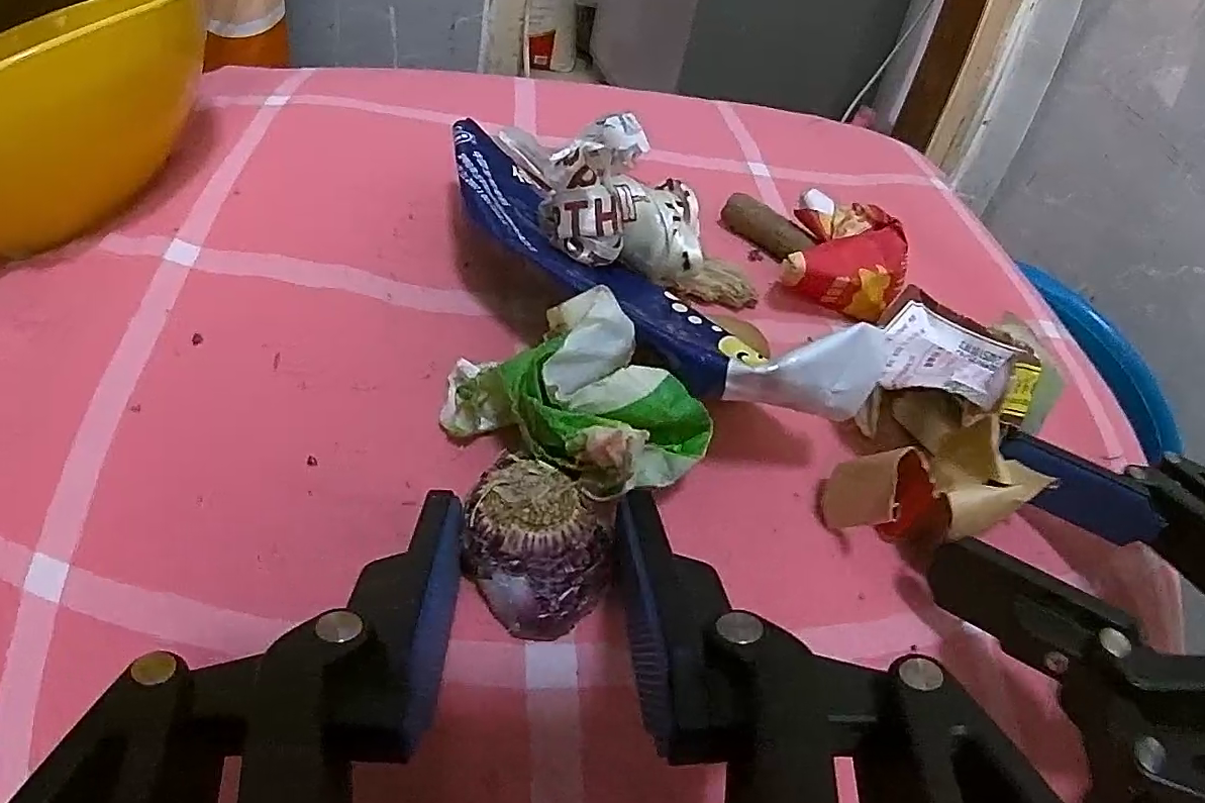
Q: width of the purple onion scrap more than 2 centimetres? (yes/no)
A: yes
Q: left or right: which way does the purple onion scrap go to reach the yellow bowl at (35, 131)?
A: left
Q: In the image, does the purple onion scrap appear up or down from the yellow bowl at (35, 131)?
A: down
